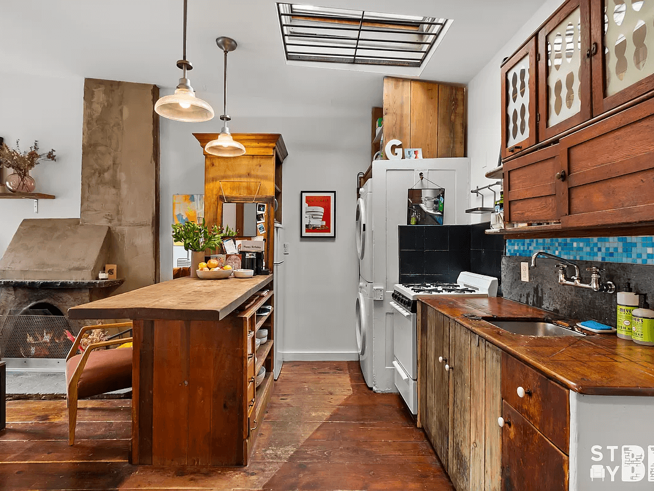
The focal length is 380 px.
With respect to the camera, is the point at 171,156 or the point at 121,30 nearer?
the point at 121,30

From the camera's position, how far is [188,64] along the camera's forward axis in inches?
85.0

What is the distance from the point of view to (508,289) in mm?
2551

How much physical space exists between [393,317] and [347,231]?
122 cm

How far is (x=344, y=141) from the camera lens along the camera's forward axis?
163 inches

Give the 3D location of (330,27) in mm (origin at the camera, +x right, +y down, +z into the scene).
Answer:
(25, -1579, 2764)

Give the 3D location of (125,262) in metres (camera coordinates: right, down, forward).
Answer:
(-2.08, 0.18, 3.89)

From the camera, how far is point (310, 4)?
230 centimetres

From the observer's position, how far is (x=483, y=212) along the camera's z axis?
2765 millimetres

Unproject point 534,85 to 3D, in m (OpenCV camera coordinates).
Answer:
(0.98, -0.76, 1.82)

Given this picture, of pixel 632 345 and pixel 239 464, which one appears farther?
pixel 239 464

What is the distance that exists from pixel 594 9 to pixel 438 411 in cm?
199

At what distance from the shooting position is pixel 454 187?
3.19 m

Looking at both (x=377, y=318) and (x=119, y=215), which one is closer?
(x=377, y=318)

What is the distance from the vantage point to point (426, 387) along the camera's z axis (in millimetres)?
2420

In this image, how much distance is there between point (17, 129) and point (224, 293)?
3546 millimetres

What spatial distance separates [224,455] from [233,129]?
3.19m

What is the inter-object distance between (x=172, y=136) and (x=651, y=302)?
4140 millimetres

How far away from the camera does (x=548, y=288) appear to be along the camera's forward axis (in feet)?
6.95

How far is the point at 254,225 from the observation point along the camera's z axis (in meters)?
3.48

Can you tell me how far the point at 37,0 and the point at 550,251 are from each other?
3718 millimetres

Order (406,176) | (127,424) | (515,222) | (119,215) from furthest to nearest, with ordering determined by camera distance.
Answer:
(119,215) → (406,176) → (127,424) → (515,222)

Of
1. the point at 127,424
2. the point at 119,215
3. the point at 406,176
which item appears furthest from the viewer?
the point at 119,215
